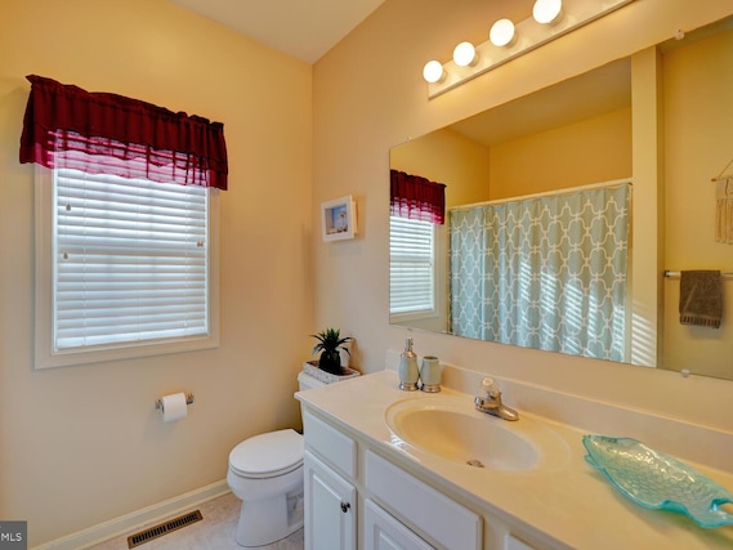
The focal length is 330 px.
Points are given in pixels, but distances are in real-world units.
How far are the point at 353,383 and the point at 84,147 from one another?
162 centimetres

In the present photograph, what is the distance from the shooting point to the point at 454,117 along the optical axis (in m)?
1.40

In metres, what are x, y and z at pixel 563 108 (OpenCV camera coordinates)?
(0.65, -0.55, 1.13)

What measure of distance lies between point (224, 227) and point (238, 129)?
0.60 meters

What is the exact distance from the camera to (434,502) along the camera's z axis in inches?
32.7

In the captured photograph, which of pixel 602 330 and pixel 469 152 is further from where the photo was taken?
pixel 469 152

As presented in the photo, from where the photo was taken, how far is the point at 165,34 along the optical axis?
1.68 m

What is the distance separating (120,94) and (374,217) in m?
1.39

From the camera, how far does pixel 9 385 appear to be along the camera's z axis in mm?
1316

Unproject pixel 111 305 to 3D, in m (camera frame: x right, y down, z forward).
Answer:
(-1.25, 0.15, 1.55)

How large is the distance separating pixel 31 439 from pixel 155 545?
2.44 feet

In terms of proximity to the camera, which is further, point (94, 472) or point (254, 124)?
point (254, 124)

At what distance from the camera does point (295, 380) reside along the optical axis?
86.7 inches

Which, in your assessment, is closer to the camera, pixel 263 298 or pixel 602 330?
pixel 602 330

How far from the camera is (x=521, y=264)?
1237 millimetres

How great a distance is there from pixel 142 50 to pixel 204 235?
0.96 metres

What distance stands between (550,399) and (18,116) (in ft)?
7.78

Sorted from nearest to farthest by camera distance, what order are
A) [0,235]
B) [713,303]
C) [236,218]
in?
[713,303] < [0,235] < [236,218]

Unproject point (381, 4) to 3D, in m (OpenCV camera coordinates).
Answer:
(0.07, -1.41, 1.73)

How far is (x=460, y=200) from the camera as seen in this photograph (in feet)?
4.54

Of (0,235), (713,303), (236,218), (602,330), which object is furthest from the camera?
(236,218)

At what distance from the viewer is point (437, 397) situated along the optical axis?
4.24 feet

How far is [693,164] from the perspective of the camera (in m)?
0.90
